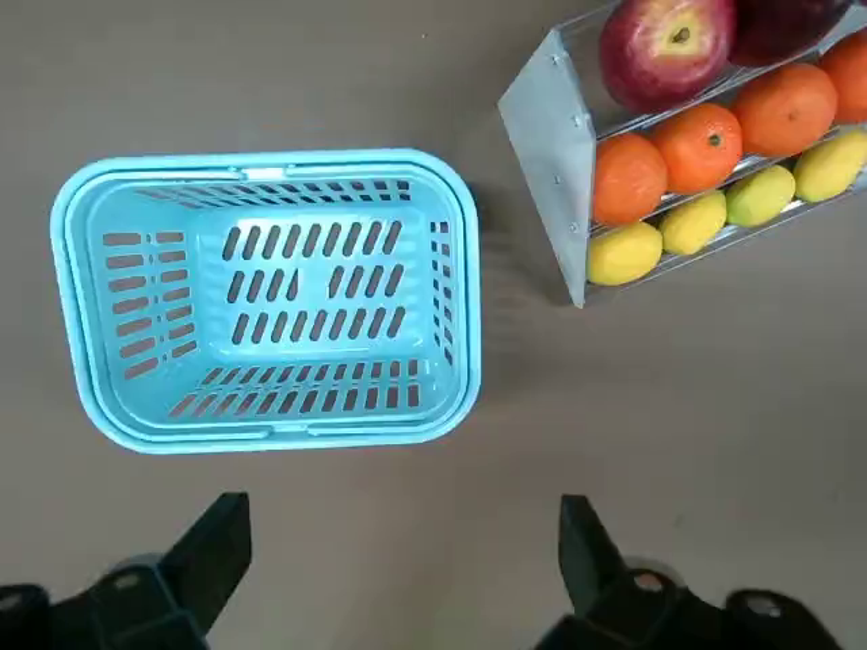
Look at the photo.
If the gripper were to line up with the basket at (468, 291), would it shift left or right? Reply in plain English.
right
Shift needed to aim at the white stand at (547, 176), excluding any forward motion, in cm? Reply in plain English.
Move 10.7 cm right and 15.3 cm up.
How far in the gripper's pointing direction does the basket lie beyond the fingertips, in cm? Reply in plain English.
About 26.9 cm.
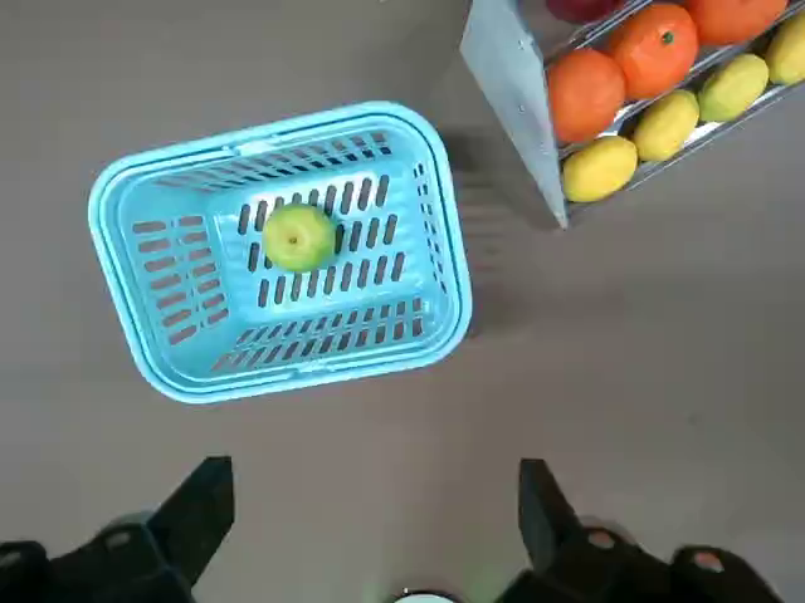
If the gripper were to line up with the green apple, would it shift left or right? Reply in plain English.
left
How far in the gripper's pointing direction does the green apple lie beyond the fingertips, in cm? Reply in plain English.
About 39.8 cm.
